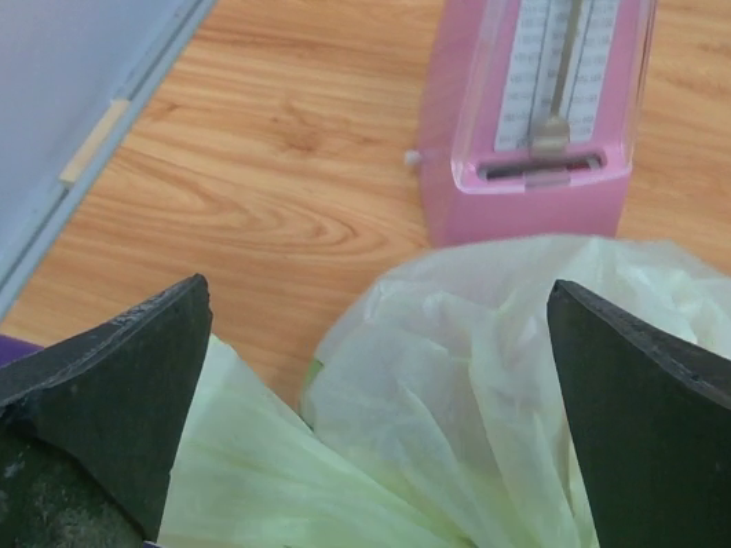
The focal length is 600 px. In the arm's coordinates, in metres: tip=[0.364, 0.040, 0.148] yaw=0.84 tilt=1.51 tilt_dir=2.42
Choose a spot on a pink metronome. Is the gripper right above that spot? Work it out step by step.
Pink metronome: at (547, 24)
Going straight down, the gripper lands at: (387, 366)
Gap right in the picture ≈ 0.058 m
Gap up in the picture ≈ 0.106 m
Picture right, in the arm's axes = (cos(yaw), sin(yaw)) = (cos(0.84), sin(0.84)) = (0.667, 0.745)
Picture up, in the arm's axes = (-sin(yaw), cos(yaw)) = (-0.745, 0.667)
Move = gap right · picture right + gap up · picture up = 0.058 · (0.667, 0.745) + 0.106 · (-0.745, 0.667) = (-0.040, 0.114) m
New position = tip + move = (0.364, 0.040) + (-0.040, 0.114) = (0.324, 0.154) m
Length of the move = √((-0.040)² + 0.114²) = 0.121 m
Lined up (within 0.02 m)? 0.121 ≥ 0.02, so no
